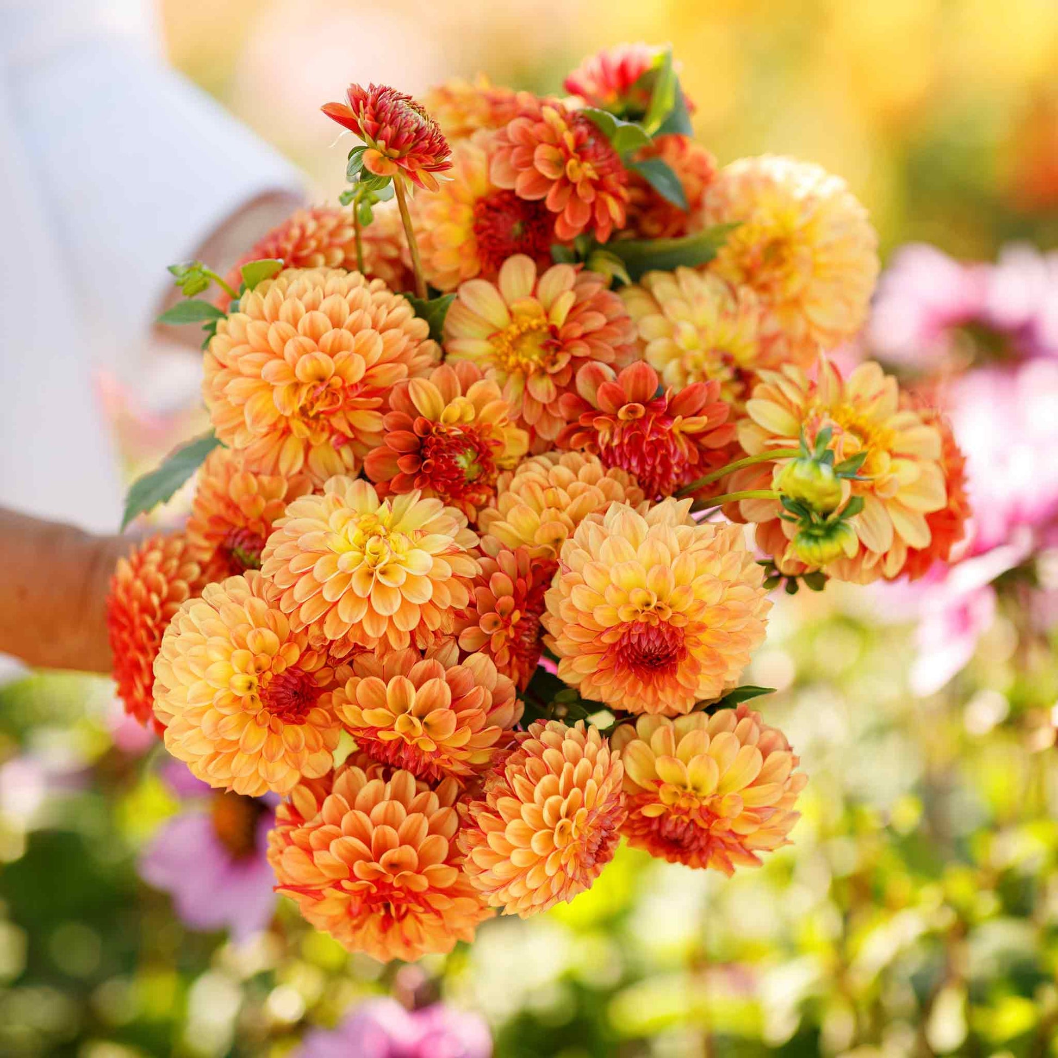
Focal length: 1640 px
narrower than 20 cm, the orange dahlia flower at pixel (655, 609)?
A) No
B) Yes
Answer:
B
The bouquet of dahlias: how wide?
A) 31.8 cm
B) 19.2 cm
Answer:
A
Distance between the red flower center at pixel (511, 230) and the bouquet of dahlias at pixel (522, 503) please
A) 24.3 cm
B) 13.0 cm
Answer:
B
